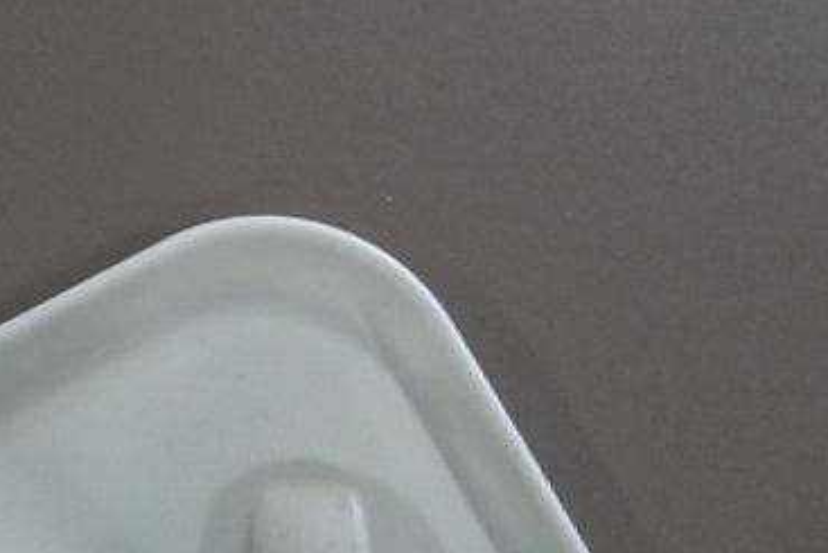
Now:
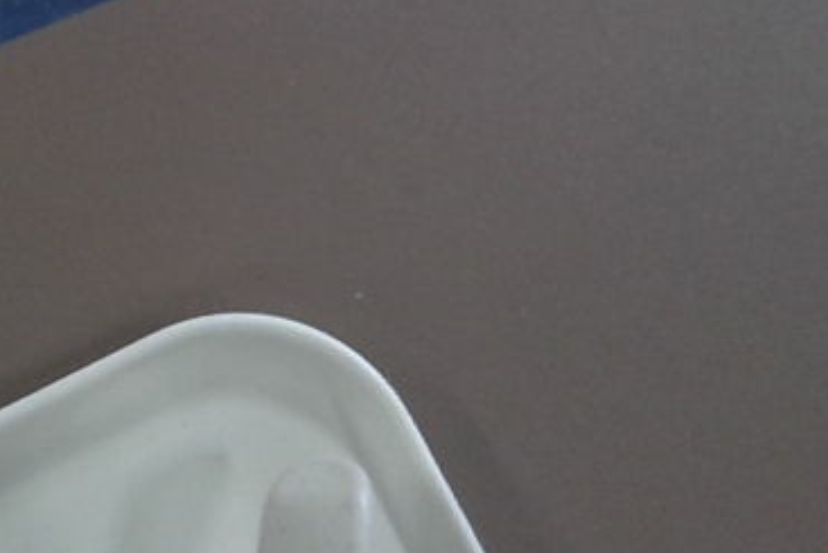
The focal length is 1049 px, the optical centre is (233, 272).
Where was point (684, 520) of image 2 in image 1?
[753, 431]
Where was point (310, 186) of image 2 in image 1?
[331, 80]
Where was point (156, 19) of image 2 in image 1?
out of view
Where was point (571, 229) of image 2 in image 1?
[620, 120]
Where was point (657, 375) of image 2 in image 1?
[719, 276]
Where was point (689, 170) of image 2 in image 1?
[745, 54]
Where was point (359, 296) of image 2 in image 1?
[390, 198]
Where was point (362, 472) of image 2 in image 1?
[399, 387]
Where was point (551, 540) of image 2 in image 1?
[609, 457]
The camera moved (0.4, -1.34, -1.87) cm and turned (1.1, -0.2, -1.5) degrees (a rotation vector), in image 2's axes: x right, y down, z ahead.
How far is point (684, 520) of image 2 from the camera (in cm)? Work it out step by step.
Same point in image 1: (753, 431)
Lens distortion: small
Corrected for the turn = (753, 431) rotated by (-1.1, 0.2, 1.5) degrees = (755, 466)
Parallax in x = 755 - 684 = 71 px
Pixels from centre = 755 - 233 = 522 px
Depth = (focal length × move right - pixels from centre × move ahead) / parallax = (1049 × 0.4 - 522 × (-1.87)) / 71 = (419.6 - (-976.14)) / 71 = 1395.74 / 71 = 19.7 cm
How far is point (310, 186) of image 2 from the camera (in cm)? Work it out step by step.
Same point in image 1: (331, 80)
Lens distortion: small
Corrected for the turn = (331, 80) rotated by (-1.1, 0.2, 1.5) degrees = (339, 103)
Parallax in y = 103 - 186 = -83 px
Pixels from centre = 103 - 272 = -169 px
Depth = (focal length × move down - pixels from centre × move ahead) / parallax = (1049 × (-1.34) - (-169) × (-1.87)) / (-83) = (-1405.66 - 316.03) / (-83) = -1721.69 / (-83) = 20.7 cm
